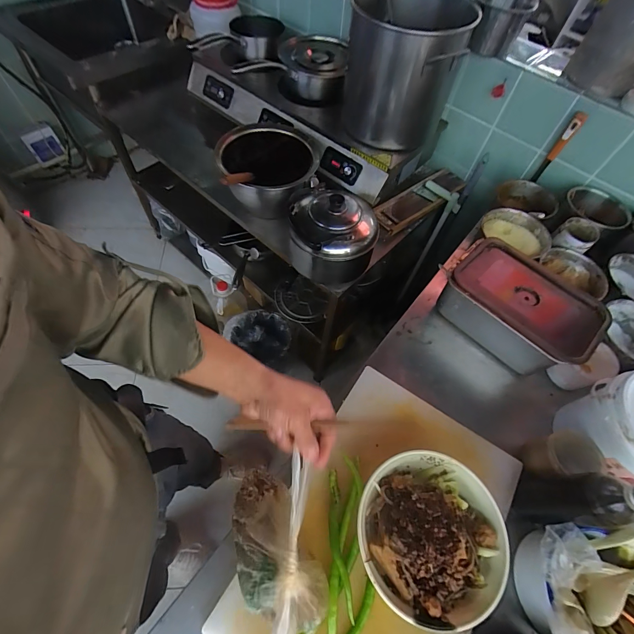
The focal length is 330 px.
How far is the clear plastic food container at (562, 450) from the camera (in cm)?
58.3
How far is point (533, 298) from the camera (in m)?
0.635
